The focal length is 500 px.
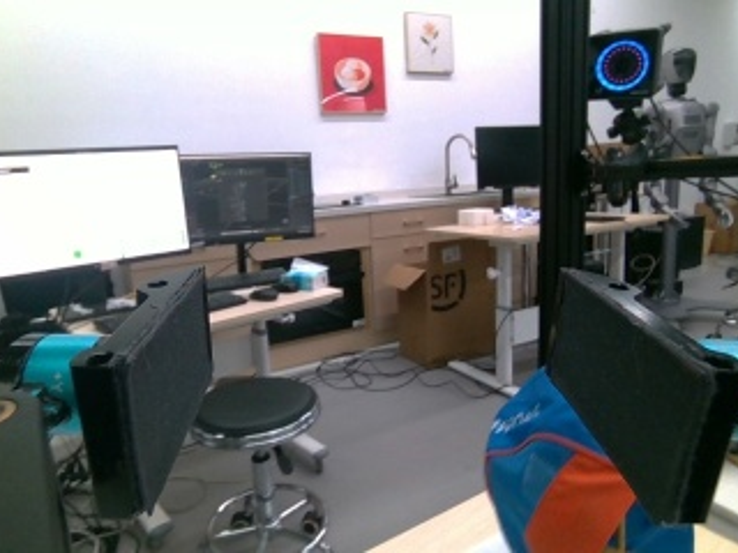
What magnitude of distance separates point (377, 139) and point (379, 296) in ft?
3.811

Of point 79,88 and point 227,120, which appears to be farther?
point 227,120

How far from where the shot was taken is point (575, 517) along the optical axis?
26.9cm

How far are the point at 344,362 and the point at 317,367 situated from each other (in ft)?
0.520

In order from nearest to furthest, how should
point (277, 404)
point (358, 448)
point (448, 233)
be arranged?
point (277, 404)
point (358, 448)
point (448, 233)

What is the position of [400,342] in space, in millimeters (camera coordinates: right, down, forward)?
(166, 365, 2807)

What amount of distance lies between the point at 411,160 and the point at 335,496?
2.519 meters

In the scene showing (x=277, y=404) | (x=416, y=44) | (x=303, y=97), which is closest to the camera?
(x=277, y=404)

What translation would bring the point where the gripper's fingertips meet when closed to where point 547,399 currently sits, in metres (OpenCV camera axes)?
(0.106, 0.067, 0.197)

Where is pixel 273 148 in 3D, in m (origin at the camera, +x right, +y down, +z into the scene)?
(-0.599, -0.796, 3.075)

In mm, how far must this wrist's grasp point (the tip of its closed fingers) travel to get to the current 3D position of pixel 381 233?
2763

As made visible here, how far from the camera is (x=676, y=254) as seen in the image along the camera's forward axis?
335.7 centimetres

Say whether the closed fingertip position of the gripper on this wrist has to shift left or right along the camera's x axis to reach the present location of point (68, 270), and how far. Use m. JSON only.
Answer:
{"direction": "left", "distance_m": 0.900}

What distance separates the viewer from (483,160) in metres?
2.894

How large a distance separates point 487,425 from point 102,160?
1.685 meters

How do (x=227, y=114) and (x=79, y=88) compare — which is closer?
(x=79, y=88)

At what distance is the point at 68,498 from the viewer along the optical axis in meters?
1.596

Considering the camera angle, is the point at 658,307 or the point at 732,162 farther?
the point at 658,307

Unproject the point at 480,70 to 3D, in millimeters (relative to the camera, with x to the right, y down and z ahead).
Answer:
(814, -1520, 3741)

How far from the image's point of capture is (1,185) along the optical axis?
4.258 ft

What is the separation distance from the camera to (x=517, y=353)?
261.7 cm

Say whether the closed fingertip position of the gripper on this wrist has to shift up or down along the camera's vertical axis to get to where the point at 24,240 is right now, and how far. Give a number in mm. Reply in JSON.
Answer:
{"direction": "up", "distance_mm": 109}

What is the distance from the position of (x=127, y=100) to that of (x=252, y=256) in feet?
3.831

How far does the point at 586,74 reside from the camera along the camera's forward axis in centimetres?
103.1

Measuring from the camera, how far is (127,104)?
2630mm

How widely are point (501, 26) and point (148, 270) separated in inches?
122.51

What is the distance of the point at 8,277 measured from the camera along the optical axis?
133.1cm
